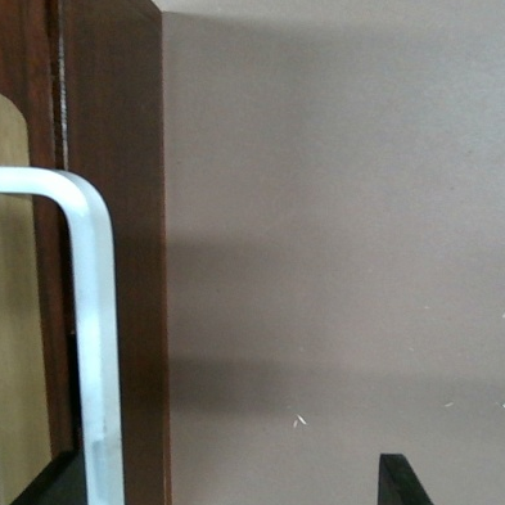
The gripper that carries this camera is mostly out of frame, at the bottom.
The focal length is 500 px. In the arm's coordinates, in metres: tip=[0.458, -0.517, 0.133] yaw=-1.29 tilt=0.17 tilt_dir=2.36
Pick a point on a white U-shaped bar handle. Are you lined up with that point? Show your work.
White U-shaped bar handle: at (84, 207)
Where the gripper would land: (282, 354)
Offset right in the image ≈ -0.037 m
Offset up in the image ≈ 0.090 m
Image right, in the arm's axes = (cos(yaw), sin(yaw)) = (cos(-1.29), sin(-1.29)) = (0.277, -0.961)
Image up, in the arm's axes = (-sin(yaw), cos(yaw)) = (0.961, 0.277)
Move = offset right × image right + offset up × image up = -0.037 × (0.277, -0.961) + 0.090 × (0.961, 0.277) = (0.076, 0.060) m
Target = tip + move = (0.458, -0.517) + (0.076, 0.060) = (0.534, -0.457) m
Distance to move = √(0.076² + 0.060²) = 0.097 m
Lined up (within 0.02 m)? 0.097 ≥ 0.02, so no
